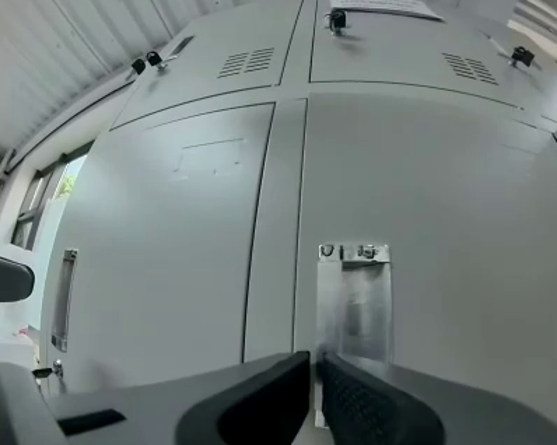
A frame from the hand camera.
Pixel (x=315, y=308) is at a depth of 113 mm.
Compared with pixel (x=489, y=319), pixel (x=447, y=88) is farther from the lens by 83 mm.
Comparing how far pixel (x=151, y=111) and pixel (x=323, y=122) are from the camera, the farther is pixel (x=151, y=111).
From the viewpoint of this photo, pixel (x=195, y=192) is 170 mm away.
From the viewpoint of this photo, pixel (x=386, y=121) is 157 mm away.
